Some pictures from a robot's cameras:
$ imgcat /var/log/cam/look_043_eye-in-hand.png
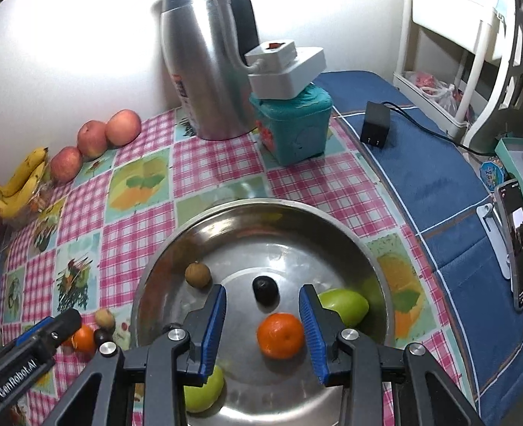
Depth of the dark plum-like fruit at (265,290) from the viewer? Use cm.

Approximately 19.2 cm

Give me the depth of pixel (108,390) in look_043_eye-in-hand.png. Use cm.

Approximately 4.1 cm

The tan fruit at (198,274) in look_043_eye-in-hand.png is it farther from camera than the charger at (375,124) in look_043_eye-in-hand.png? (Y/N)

N

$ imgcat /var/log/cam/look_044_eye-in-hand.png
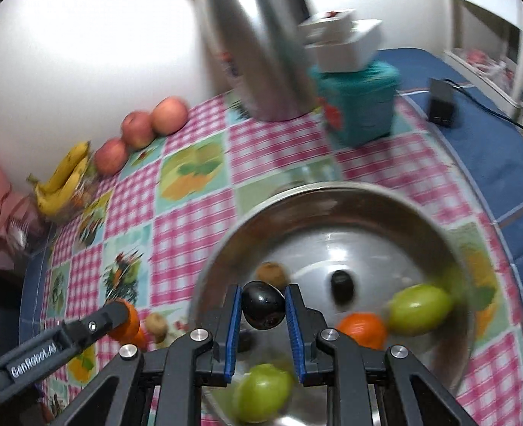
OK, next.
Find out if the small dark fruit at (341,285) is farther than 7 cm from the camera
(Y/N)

Y

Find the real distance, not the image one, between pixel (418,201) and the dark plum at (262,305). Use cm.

Approximately 18.2 cm

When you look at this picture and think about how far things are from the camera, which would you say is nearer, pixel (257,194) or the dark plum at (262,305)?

The dark plum at (262,305)

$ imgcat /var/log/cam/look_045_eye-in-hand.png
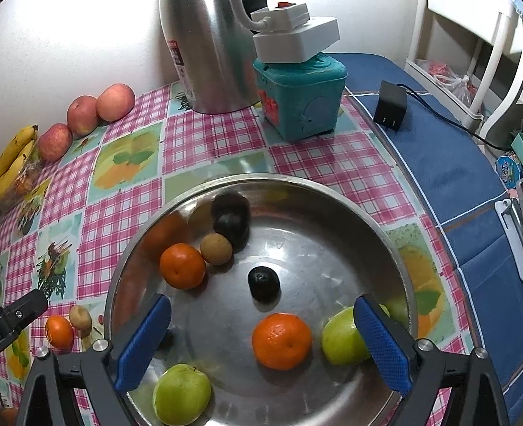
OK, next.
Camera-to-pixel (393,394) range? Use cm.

Approximately 9.7 cm

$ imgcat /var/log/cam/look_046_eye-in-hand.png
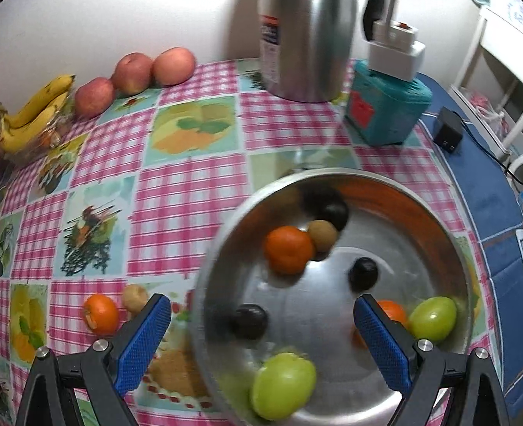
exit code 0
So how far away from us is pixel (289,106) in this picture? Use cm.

Approximately 28.5 cm

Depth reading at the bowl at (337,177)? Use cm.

Approximately 19.0 cm

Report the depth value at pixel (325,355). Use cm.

Approximately 15.1 cm

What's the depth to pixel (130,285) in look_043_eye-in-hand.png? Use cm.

Approximately 23.2 cm

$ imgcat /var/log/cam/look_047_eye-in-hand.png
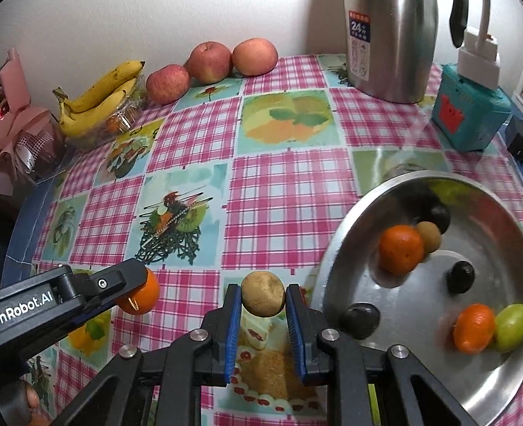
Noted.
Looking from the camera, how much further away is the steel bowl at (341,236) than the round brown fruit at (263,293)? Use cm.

Approximately 3.5 cm

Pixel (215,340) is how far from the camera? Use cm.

Approximately 7.2 cm

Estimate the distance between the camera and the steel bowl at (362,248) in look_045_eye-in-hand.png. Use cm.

Approximately 16.5 cm

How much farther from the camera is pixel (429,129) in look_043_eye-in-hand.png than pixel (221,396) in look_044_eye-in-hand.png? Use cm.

16.9 cm

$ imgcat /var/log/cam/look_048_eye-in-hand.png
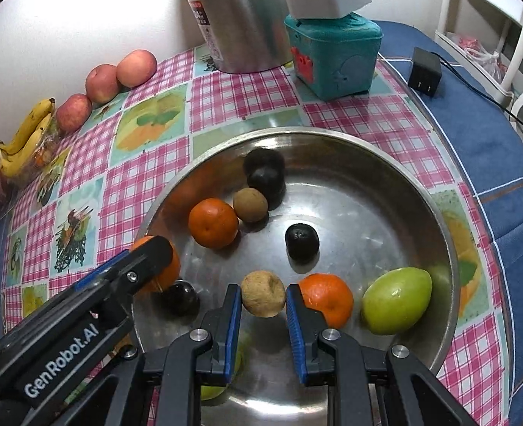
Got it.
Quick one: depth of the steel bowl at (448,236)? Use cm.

Approximately 11.7 cm

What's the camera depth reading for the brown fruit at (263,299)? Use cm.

Approximately 11.5 cm

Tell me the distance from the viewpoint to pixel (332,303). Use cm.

Approximately 11.9 cm

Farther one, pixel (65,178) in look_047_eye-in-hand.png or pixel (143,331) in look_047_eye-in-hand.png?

Pixel (65,178) in look_047_eye-in-hand.png

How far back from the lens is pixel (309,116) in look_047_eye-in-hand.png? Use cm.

Approximately 26.0 cm

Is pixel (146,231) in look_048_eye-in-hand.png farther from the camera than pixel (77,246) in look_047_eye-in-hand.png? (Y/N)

N

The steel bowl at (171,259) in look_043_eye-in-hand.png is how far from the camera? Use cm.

Approximately 21.8 cm

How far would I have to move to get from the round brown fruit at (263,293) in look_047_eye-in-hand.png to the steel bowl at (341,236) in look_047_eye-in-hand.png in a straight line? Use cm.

Approximately 7.0 cm

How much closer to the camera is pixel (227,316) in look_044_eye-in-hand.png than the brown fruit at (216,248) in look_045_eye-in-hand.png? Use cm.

8.9 cm

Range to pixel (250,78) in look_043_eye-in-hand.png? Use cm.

Approximately 21.7 cm

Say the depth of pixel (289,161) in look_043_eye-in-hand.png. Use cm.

Approximately 28.8 cm

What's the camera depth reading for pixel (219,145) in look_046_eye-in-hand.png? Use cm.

Approximately 25.1 cm

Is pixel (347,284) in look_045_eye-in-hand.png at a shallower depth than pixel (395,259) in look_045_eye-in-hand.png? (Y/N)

N

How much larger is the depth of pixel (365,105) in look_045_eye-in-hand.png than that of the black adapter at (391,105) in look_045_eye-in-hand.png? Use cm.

Approximately 5.4 cm

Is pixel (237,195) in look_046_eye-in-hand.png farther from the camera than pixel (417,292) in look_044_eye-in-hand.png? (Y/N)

Y

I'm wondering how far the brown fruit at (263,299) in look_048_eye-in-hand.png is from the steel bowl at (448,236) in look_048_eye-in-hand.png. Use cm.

Approximately 12.7 cm

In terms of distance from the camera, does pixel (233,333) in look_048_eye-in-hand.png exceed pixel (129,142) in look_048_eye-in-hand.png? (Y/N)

N

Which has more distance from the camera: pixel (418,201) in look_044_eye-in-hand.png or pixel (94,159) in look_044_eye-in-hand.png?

Pixel (94,159) in look_044_eye-in-hand.png

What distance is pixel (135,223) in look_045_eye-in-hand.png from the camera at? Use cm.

Approximately 22.1 cm

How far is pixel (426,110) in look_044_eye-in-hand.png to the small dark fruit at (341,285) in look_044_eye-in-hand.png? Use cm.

Approximately 27.2 cm

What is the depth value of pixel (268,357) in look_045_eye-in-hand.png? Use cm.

Approximately 12.5 cm

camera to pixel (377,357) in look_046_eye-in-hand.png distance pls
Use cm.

Approximately 7.4 cm

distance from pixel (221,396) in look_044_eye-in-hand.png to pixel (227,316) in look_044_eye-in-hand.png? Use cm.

Approximately 12.0 cm

